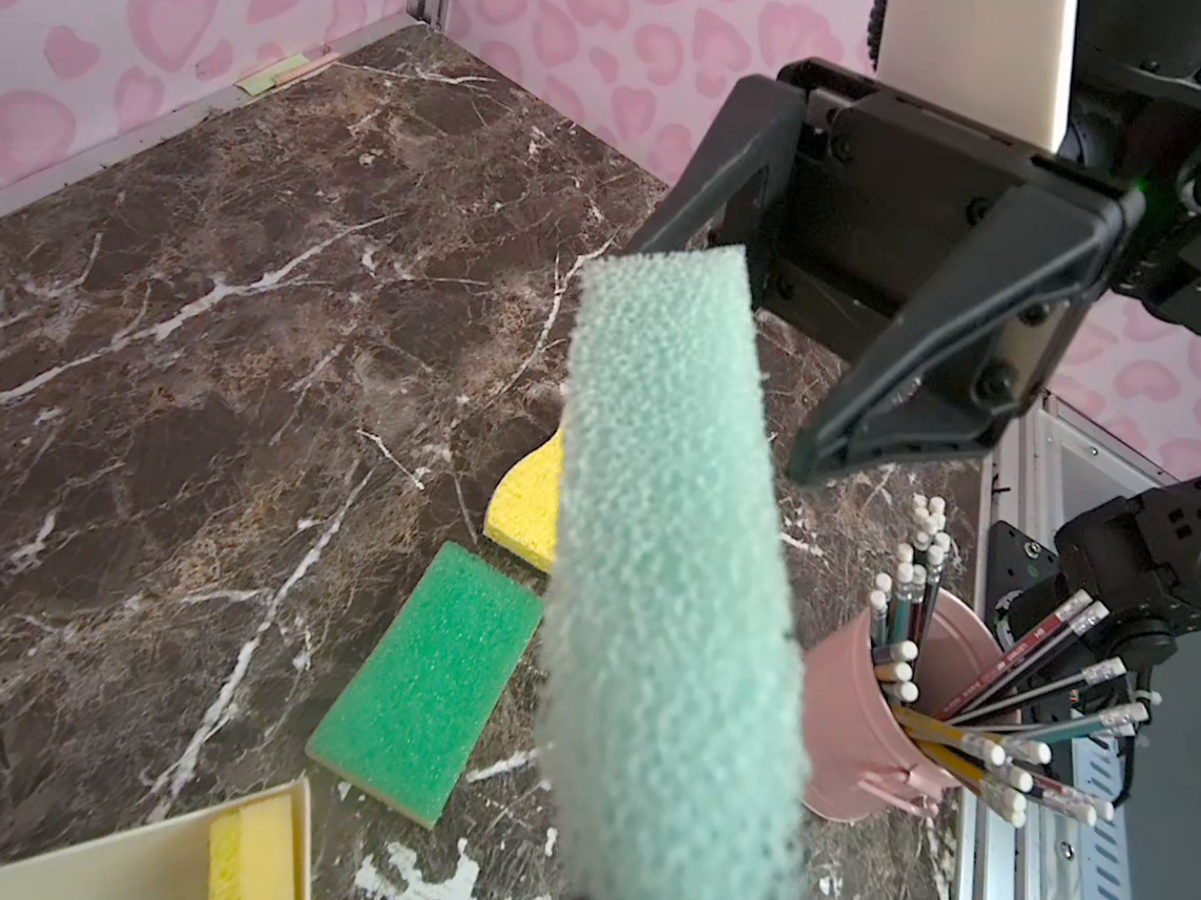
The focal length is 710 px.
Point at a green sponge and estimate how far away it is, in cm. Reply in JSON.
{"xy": [397, 733], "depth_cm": 33.4}
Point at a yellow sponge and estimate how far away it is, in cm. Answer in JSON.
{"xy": [250, 834], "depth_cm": 20.9}
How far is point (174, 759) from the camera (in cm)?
31.4
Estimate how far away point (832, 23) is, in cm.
64.4
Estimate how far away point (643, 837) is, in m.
0.054
